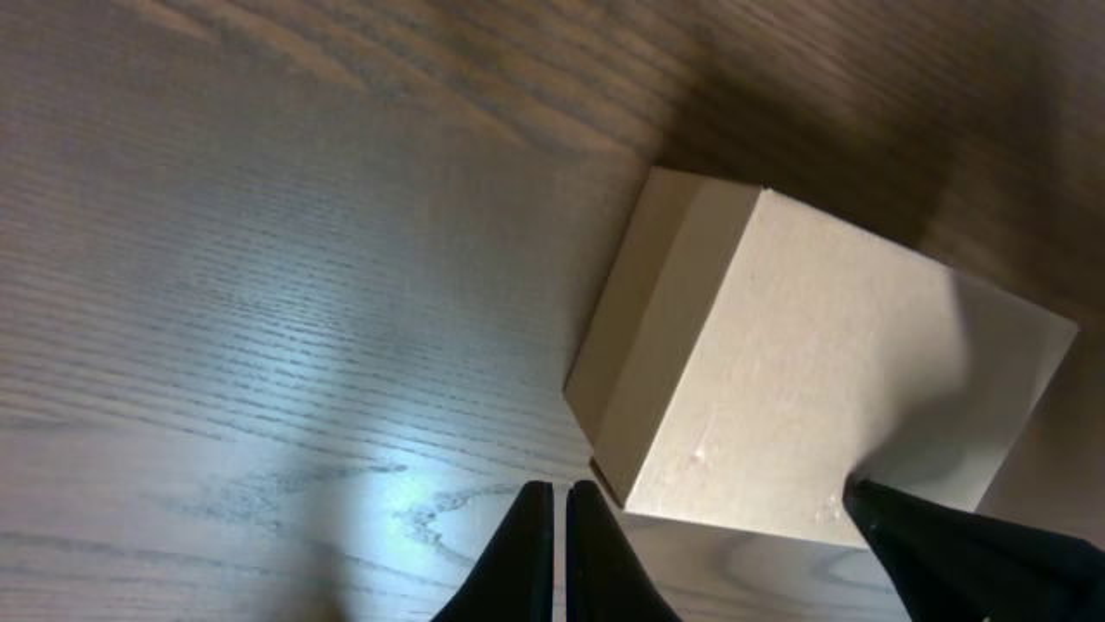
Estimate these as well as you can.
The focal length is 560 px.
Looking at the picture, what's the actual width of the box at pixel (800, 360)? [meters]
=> 0.132 m
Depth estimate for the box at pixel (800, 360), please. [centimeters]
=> 22.0 cm
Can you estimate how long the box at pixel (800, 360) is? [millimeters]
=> 210 mm
